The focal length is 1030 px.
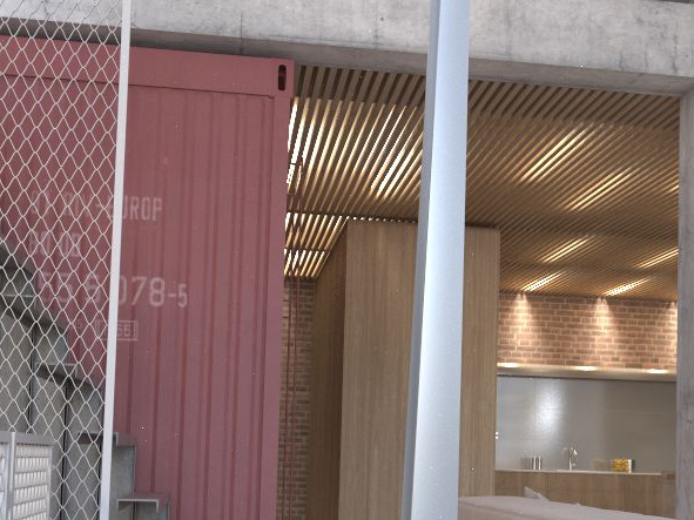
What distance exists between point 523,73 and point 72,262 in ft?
9.28

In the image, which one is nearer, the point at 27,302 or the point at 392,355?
the point at 27,302

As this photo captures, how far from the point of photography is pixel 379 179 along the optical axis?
8.67m

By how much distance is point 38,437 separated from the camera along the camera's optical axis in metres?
4.05

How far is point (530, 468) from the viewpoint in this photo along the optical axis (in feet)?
43.2

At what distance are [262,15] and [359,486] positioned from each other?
488 centimetres

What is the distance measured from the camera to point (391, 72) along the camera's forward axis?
6337 millimetres

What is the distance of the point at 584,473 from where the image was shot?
1259cm

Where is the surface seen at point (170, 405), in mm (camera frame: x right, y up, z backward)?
(-965, -797, -5620)

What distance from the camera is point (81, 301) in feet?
18.6

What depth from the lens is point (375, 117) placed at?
716 cm

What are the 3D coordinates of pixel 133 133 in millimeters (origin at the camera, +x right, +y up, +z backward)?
(-1179, 688, -5887)

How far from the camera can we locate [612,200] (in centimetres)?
905

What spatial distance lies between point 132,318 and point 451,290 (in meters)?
4.07

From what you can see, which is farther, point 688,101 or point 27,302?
point 688,101

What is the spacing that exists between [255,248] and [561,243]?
5.70 meters

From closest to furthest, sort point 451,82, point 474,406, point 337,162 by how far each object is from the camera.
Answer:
point 451,82 < point 337,162 < point 474,406

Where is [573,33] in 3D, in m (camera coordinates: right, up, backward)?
(1.32, 1.30, -6.17)

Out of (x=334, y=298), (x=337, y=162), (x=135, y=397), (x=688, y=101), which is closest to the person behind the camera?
(x=135, y=397)

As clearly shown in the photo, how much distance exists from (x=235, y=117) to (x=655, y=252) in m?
6.60

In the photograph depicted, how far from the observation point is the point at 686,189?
632 cm

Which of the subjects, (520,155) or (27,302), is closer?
(27,302)

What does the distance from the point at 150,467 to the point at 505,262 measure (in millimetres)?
7082
